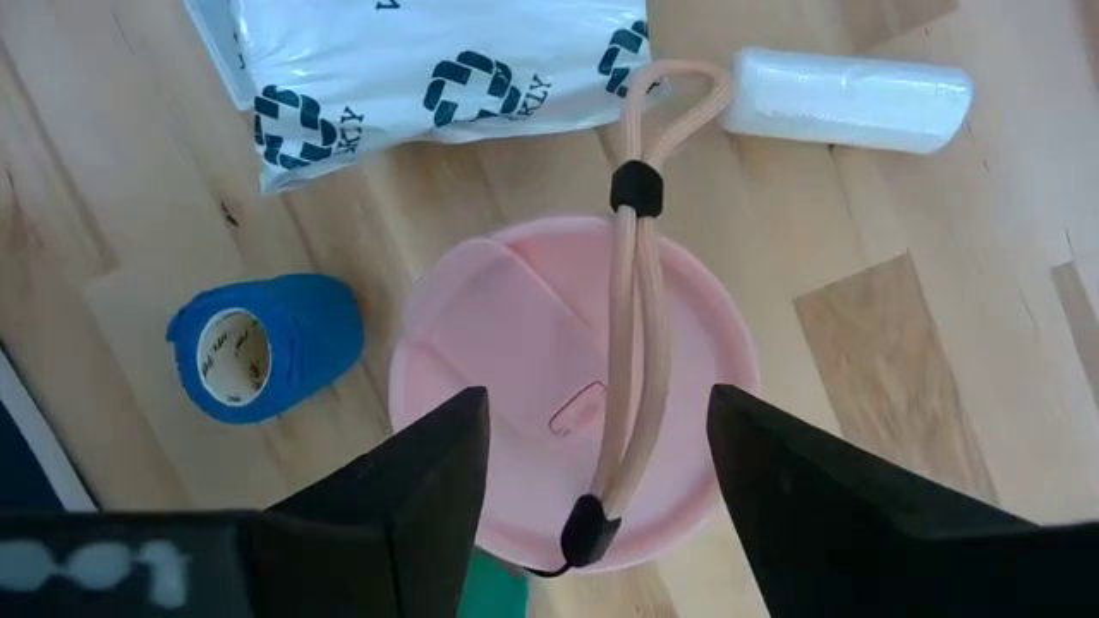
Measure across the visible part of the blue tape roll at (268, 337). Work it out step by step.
True span ≈ 4.2 cm
Edge pixels: (248, 282), (290, 406)
Span in the image = √((290 − 248)² + (406 − 282)²) = 131 px
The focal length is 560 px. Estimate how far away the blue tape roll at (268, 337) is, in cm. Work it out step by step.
Depth = focal length × true span ÷ span in the image = 560 × 4.2 ÷ 131 = 18.0 cm
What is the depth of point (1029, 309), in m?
0.21
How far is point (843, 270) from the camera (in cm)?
20.9
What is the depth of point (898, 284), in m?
0.21
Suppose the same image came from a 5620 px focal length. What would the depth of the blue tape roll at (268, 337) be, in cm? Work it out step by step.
Depth = focal length × true span ÷ span in the image = 5620 × 4.2 ÷ 131 = 180.2 cm
